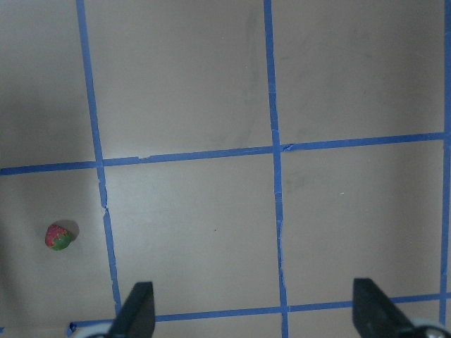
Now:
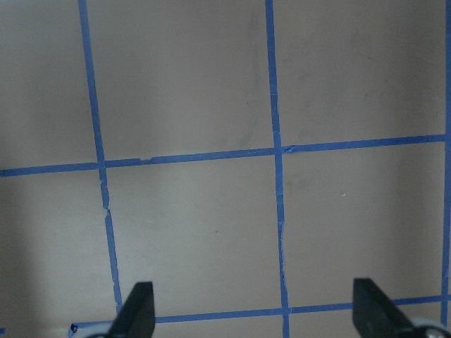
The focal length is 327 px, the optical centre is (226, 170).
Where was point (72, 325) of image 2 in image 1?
[71, 324]
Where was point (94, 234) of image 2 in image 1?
[93, 233]
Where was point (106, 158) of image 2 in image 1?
[104, 157]
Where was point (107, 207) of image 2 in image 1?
[105, 206]
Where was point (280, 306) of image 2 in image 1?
[278, 305]
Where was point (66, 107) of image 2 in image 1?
[64, 105]
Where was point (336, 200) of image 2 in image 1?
[335, 198]
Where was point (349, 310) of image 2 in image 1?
[349, 310]
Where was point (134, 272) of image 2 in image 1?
[132, 270]
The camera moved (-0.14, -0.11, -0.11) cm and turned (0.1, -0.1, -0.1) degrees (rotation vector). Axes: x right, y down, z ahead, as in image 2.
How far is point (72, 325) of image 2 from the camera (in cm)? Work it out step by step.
Match in image 1: (71, 324)
Lens distortion: small
With the camera's turn undone = (71, 324) rotated by (-0.1, 0.1, 0.1) degrees = (71, 324)
Shift in x = 71 - 72 = -1 px, too small to triangulate
Depth by eye ≈ 48.5 cm
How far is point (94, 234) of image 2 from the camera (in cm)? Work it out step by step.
Match in image 1: (93, 233)
Lens distortion: small
With the camera's turn undone = (93, 233) rotated by (-0.1, 0.1, 0.1) degrees = (94, 233)
Shift in y = 233 - 234 = -1 px, too small to triangulate
Depth by eye ≈ 46.6 cm
